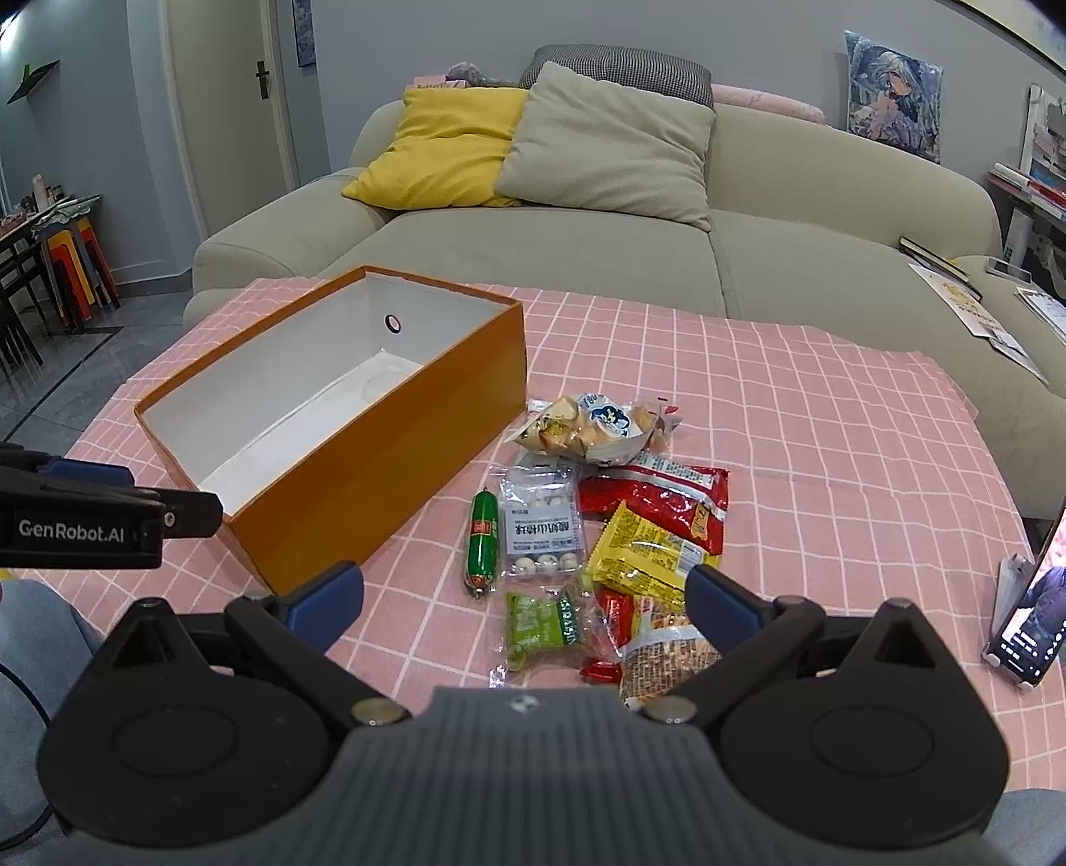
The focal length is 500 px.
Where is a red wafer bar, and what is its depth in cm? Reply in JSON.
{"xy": [686, 500], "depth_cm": 37.3}
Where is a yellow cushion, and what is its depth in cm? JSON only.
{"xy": [446, 154], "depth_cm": 98.3}
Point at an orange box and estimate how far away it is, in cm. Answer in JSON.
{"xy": [364, 413], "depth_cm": 30.9}
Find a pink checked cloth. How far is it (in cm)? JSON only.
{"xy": [867, 491], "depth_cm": 39.3}
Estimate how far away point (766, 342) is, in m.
0.597
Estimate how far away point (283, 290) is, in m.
0.755
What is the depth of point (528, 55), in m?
1.124
